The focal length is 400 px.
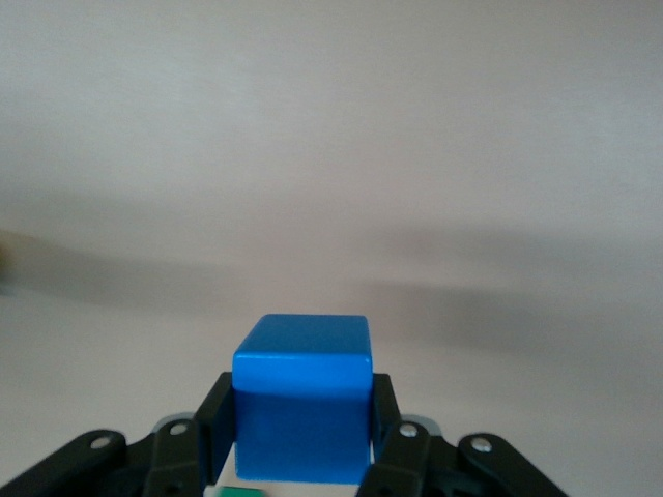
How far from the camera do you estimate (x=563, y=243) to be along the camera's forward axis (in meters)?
0.359

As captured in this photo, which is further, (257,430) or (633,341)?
(633,341)

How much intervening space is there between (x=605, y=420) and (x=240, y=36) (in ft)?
1.632

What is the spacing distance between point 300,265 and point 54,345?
0.279 metres

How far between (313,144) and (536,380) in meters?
0.311

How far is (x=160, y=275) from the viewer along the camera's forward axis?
0.393 m

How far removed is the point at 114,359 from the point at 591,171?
49.3 centimetres

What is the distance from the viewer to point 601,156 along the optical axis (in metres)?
0.341

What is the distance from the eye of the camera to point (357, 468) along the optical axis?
0.139 meters

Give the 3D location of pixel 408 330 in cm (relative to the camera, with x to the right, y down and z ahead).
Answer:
(7.2, 7.8, 38.7)

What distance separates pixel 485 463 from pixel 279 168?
0.305 metres

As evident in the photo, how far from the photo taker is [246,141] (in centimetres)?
35.9

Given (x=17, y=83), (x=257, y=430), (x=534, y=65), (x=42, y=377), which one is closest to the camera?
(x=257, y=430)

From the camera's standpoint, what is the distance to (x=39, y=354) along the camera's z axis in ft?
1.382

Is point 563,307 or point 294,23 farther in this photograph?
point 563,307

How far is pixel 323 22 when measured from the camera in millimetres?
333

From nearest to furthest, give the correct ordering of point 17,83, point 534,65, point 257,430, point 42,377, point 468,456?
point 468,456 → point 257,430 → point 534,65 → point 17,83 → point 42,377

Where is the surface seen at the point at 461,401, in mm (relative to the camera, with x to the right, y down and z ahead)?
(127, 151, 399)

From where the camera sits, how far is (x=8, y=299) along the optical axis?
410 millimetres

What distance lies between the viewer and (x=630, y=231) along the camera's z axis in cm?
35.2

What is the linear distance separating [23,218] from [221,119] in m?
0.224

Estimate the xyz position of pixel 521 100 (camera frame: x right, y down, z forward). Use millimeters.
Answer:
(158, -126, 336)

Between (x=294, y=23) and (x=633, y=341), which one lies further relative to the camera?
(x=633, y=341)
